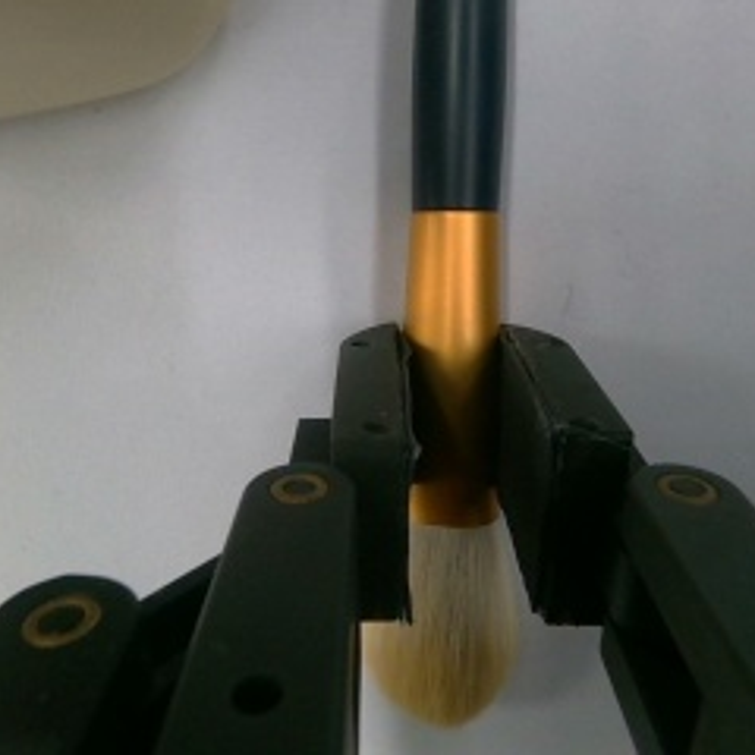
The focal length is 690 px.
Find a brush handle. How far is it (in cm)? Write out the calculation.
Pixel: (460, 102)
Edge pixels: (413, 105), (501, 105)
Span in pixels = 501 - 413 = 88 px
Physical span ≈ 1.1 cm
Distance from the camera = focal length × physical span / span in pixels = 690 × 1.1 / 88 = 8.6 cm
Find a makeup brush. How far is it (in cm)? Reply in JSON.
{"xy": [441, 655], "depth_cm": 9.7}
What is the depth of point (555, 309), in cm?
10.8
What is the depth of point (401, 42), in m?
0.102
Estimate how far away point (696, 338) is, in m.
0.108
